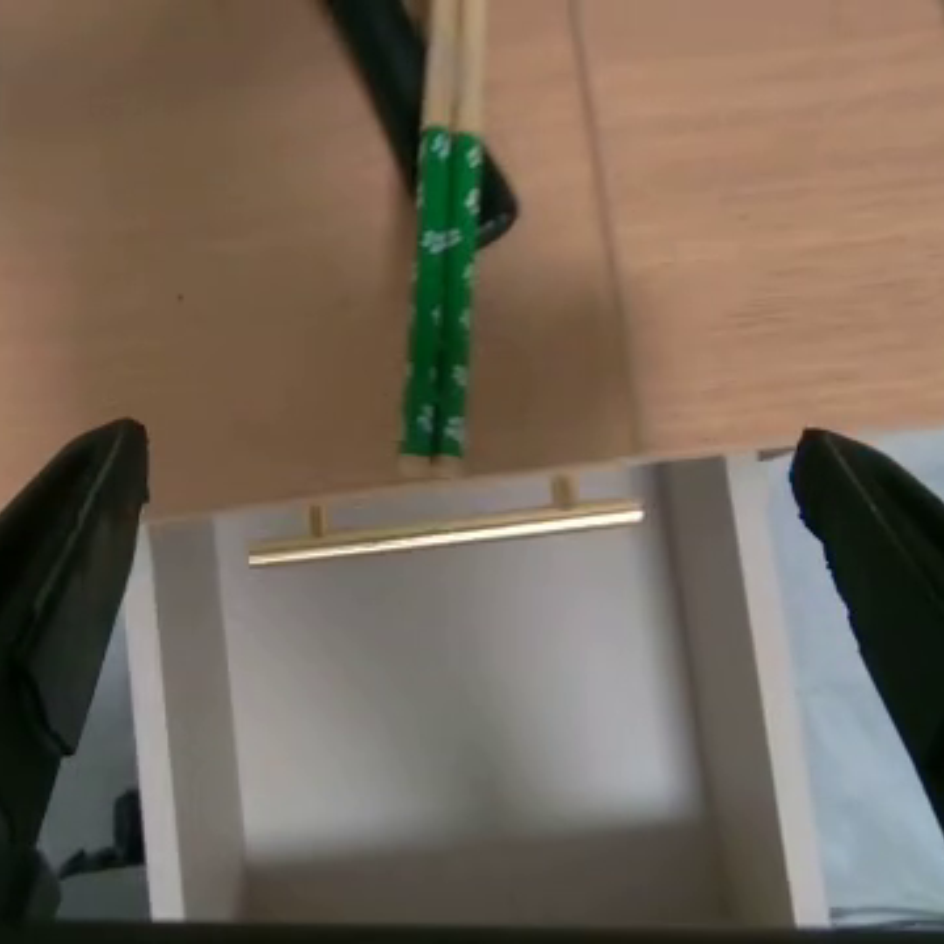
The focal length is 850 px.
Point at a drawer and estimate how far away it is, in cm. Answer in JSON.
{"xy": [473, 732], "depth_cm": 61.0}
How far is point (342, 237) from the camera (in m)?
0.209
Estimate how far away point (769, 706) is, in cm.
46.5
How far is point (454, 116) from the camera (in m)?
0.206
